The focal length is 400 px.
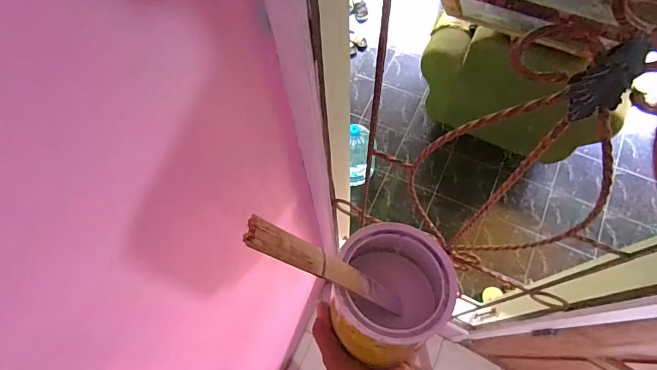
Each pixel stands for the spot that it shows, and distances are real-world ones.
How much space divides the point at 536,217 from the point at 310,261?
2.27 meters

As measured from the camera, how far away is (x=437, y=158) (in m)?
2.31

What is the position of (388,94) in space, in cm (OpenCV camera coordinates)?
(38.8, -58.6, 257.2)

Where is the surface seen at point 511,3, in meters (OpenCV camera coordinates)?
(0.154, -0.153, 0.332)

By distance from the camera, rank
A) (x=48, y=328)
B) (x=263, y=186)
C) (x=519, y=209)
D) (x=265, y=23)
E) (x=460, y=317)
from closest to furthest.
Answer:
1. (x=48, y=328)
2. (x=265, y=23)
3. (x=263, y=186)
4. (x=460, y=317)
5. (x=519, y=209)

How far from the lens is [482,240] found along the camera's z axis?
7.372ft

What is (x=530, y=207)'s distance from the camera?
2.22m

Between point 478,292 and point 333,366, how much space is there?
6.092 ft

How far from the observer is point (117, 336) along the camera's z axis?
0.49 m

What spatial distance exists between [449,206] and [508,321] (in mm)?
1085

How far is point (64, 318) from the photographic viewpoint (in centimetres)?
40.1

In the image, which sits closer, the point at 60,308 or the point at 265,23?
the point at 60,308

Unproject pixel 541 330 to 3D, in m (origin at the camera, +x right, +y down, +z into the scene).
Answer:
(0.582, 0.398, 1.081)

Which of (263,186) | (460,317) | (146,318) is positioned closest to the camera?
(146,318)

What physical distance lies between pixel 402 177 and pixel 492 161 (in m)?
0.69

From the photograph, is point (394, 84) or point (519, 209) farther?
point (394, 84)

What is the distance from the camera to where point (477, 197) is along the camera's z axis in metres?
2.18

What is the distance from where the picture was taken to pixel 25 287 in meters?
0.34

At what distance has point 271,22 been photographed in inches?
18.59

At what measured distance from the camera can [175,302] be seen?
601 mm

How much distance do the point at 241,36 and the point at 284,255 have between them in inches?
11.10

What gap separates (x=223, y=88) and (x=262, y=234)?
0.861 feet
